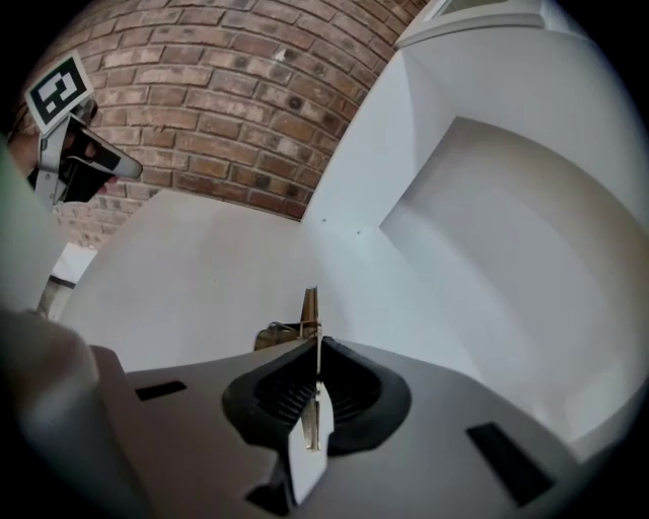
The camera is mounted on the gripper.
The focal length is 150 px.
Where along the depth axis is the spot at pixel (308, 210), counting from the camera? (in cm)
37.4 cm
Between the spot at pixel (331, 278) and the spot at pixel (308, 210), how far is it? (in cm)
18.7 cm
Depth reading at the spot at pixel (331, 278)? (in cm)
29.9 cm
